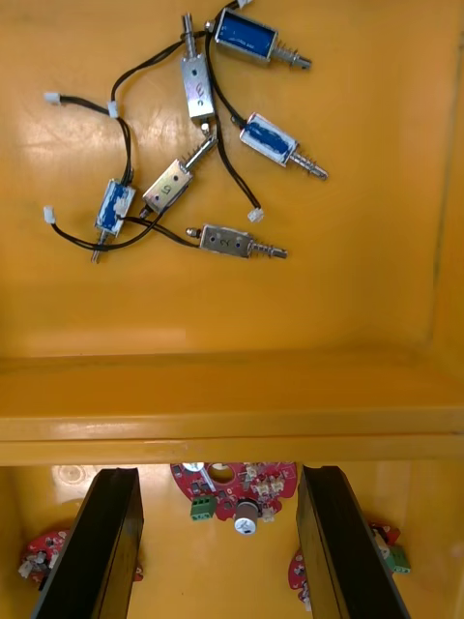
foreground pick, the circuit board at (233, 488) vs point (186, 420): point (186, 420)
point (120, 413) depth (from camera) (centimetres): 19.8
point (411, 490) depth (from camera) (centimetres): 27.9
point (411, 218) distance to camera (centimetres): 22.7
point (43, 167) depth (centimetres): 22.4
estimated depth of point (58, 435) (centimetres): 20.1
